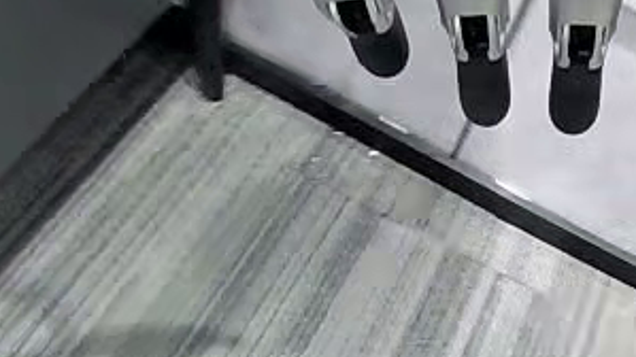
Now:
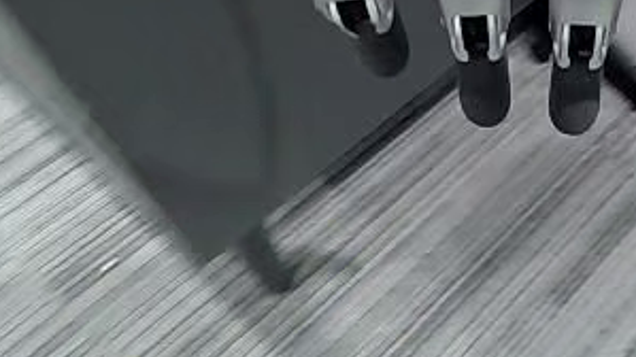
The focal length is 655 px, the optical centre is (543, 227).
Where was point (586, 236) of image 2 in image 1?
[317, 273]
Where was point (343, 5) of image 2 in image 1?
on the gripper
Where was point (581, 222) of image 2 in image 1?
[309, 259]
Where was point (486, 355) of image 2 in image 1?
out of view
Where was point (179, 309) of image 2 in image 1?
out of view
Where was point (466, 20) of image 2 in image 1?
on the gripper
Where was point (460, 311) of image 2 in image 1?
out of view
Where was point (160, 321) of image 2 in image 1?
out of view
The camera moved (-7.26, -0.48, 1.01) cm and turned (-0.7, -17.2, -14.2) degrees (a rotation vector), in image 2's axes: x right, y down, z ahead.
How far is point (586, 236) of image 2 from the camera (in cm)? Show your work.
Same point in image 1: (317, 273)
Lens distortion: small
With the camera's turn undone = (317, 273) rotated by (0.7, 17.2, 14.2) degrees = (517, 233)
Disparity in x = 517 − 586 = -69 px
Pixels from centre = 517 − 543 = -26 px
Depth = (focal length × move right − pixels from centre × move ahead) / disparity = (655 × (-7.26) − (-26) × 1.01) / (-69) = (-4755.3 − (-26.26)) / (-69) = -4729.04 / (-69) = 68.5 cm
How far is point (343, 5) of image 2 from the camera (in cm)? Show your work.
Same point in image 1: it moves with the camera, so can't triangulate
Estimated depth ≈ 12.8 cm
